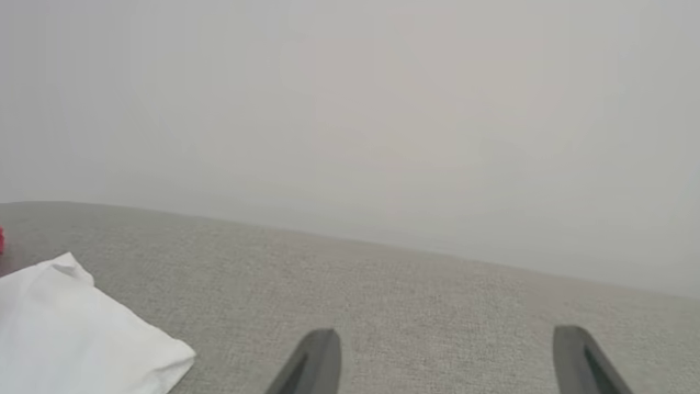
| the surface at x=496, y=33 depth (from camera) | 498 millimetres |
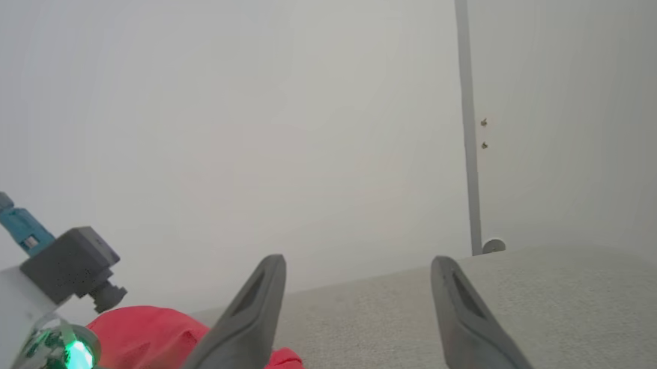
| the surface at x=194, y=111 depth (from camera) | 532 millimetres |
